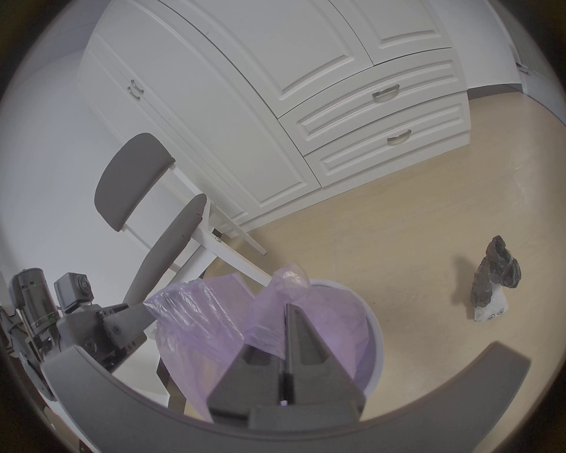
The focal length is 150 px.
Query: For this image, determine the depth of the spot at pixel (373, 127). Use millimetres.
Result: 463 mm.
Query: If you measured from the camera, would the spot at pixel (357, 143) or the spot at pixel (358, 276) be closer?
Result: The spot at pixel (358, 276).
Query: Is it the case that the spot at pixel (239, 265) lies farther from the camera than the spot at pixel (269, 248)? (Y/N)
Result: N.
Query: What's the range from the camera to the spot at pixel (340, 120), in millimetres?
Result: 471 mm.
